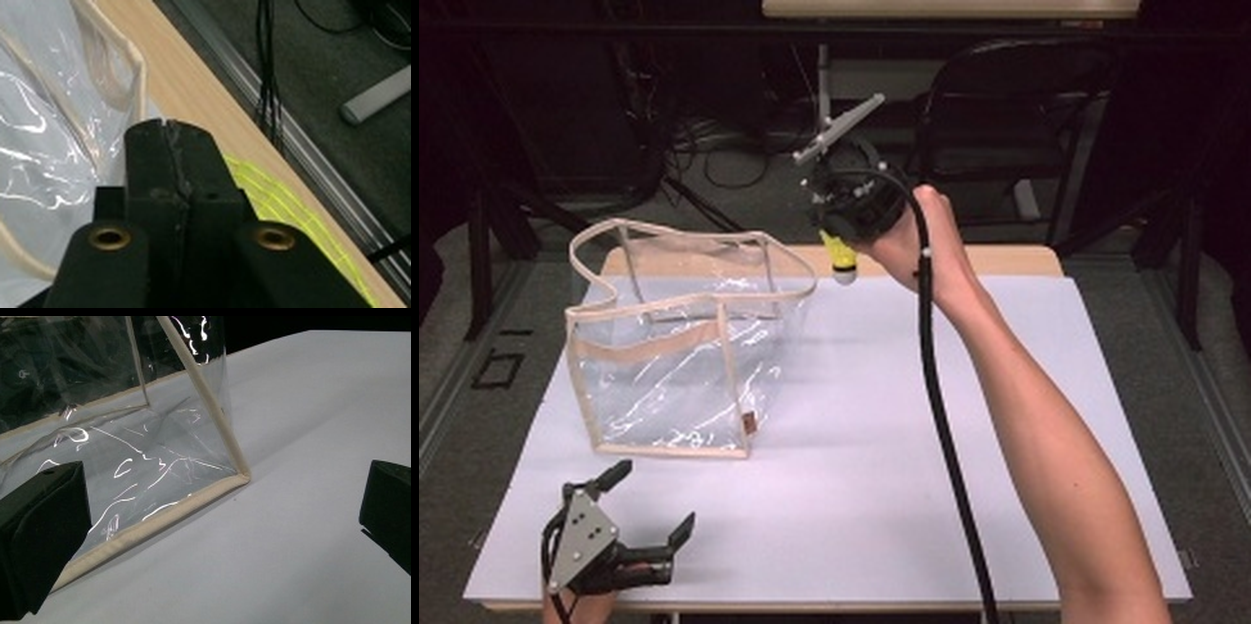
**Question:** Taking depth into account, what's the distance between pixel <115, 280> and pixel <218, 198> in inches?
**Answer:** 1.0

**Question:** Find the depth of pixel <198, 14>. Report lengths in inches.
**Answer:** 57.9

**Question:** Is the camera closer to pixel <230, 25> than to pixel <218, 198>?
**Answer:** No

**Question:** Which is the closer of the two, pixel <162, 113> or pixel <400, 158>?
**Answer:** pixel <162, 113>

**Question:** Looking at this photo, what's the depth of pixel <115, 280> in inches?
**Answer:** 2.6

**Question:** Depth of pixel <106, 201> from the viewer in inches?
**Answer:** 3.7

**Question:** Distance, pixel <400, 158> to pixel <106, 201> in inches?
**Answer:** 58.9

